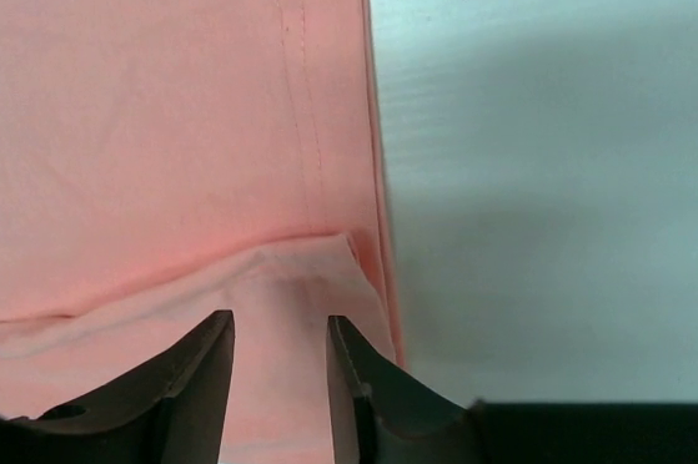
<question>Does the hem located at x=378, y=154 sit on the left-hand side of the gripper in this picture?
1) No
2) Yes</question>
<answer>1</answer>
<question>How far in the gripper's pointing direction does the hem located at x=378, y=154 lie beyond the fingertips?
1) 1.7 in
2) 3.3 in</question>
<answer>1</answer>
